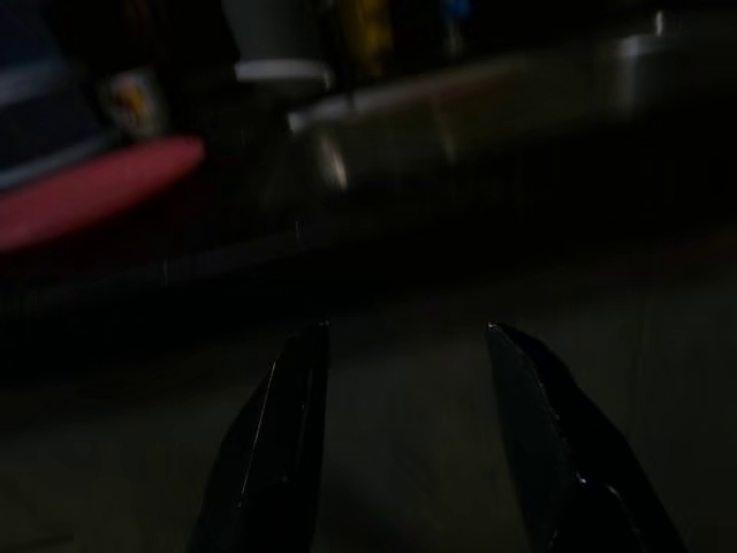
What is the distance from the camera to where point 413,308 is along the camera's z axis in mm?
255

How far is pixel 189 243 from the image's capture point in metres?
0.236

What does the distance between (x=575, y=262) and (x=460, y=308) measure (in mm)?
65

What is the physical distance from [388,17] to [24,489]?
64.3cm

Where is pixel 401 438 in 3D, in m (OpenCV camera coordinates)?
(0.022, 0.119, 0.319)

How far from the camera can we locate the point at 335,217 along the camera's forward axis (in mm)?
214

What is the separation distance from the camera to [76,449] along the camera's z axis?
30.3 cm

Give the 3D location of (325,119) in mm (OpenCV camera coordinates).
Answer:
(-59, -194, 610)

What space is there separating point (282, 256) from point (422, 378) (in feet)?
0.428

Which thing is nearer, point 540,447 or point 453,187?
point 540,447

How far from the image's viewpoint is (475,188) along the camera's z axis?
21.0cm

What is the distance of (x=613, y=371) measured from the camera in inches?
11.61

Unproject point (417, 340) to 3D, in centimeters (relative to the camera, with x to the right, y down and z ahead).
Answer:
(2.8, 4.3, 27.1)

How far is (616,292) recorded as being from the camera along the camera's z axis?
26.0cm

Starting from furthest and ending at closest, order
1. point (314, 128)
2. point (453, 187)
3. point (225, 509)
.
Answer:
point (314, 128), point (453, 187), point (225, 509)

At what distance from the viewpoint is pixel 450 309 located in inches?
10.17

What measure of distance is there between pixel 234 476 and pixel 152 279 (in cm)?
17.3

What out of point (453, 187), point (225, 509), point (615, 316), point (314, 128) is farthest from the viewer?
point (314, 128)

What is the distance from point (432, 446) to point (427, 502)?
0.063 m

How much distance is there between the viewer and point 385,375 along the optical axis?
28.6 cm

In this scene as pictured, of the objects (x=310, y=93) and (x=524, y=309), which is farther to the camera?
(x=310, y=93)

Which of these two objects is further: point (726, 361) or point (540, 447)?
point (726, 361)

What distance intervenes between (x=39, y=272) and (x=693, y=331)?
38.1 cm
